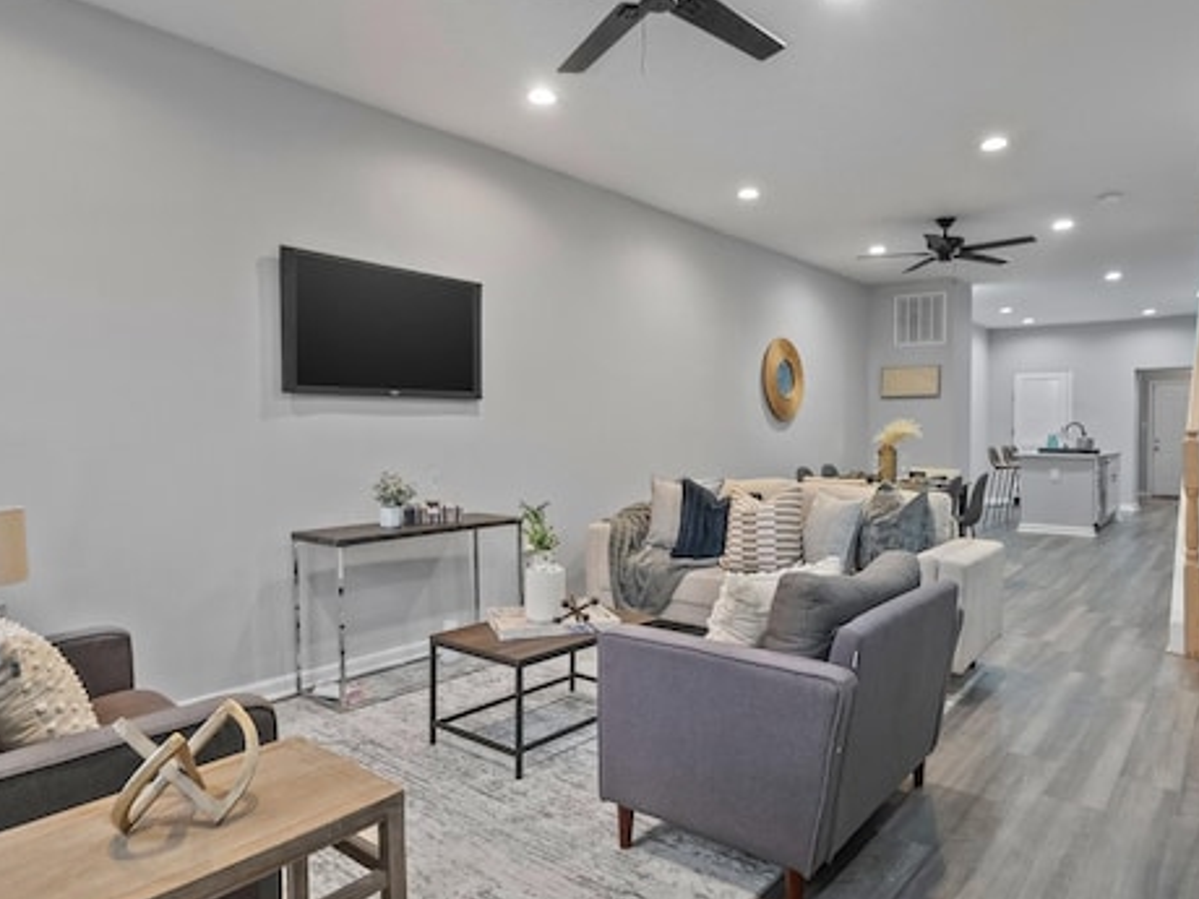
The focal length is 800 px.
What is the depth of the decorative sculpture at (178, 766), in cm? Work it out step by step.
Opposite edges: (113, 729), (258, 730)
True size ≈ 24.2 cm
Size in the image = √((258 - 113)² + (730 - 729)²) = 145 px
Distance from the camera = focal length · true size / size in the image = 800 · 24.2 / 145 = 133.5 cm
